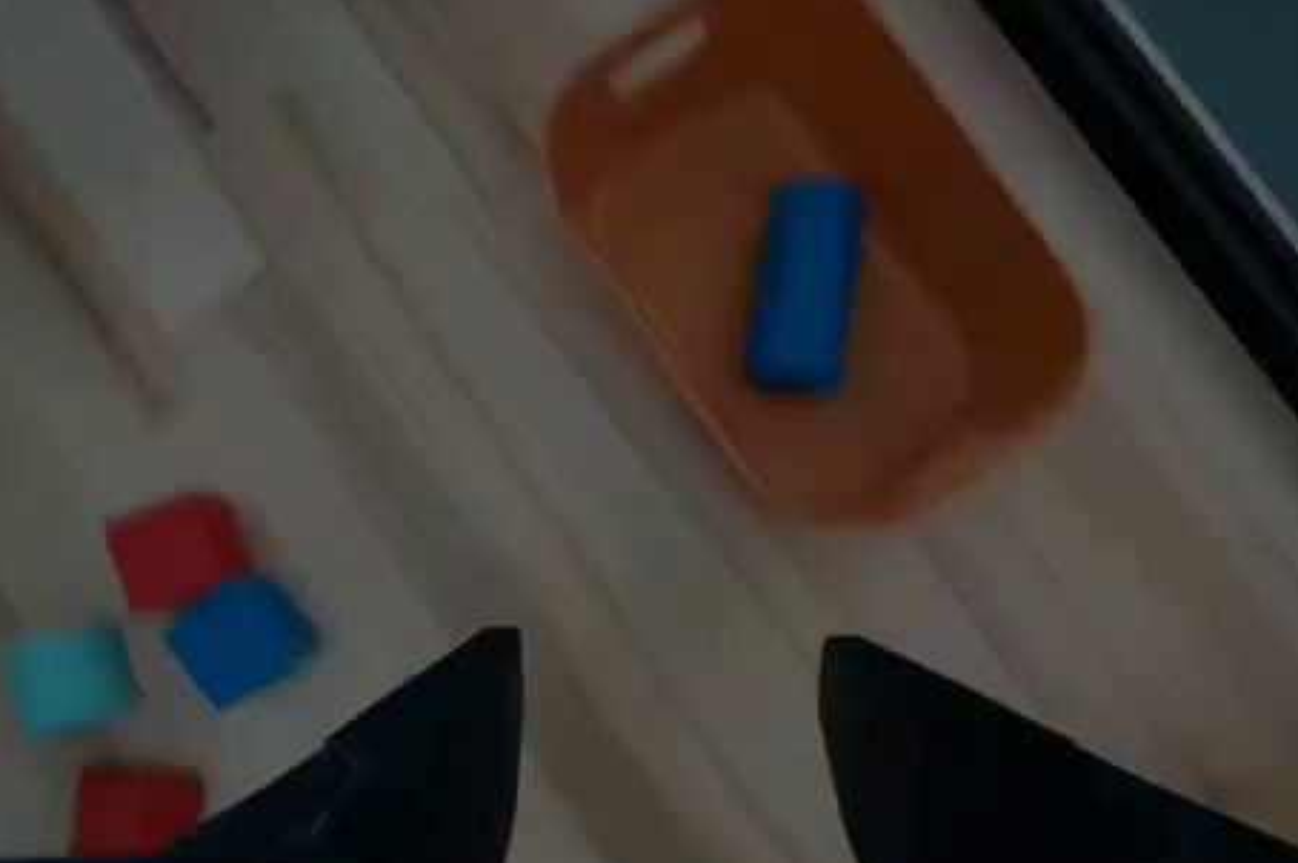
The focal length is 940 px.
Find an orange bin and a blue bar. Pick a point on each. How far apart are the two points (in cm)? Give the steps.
Orange bin: at (987, 350), depth ≈ 29.4 cm
Blue bar: at (804, 281), depth ≈ 28.7 cm
Gap in the image plane ≈ 6.3 cm
Depth gap = 29.4 − 28.7 = 0.7 cm
Straight-line distance = √(gap in the image plane² + depth gap²) = √(6.3² + 0.7²) = 6.3 cm
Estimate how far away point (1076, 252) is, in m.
0.32
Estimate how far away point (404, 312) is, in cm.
31.6
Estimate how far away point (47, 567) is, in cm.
30.9
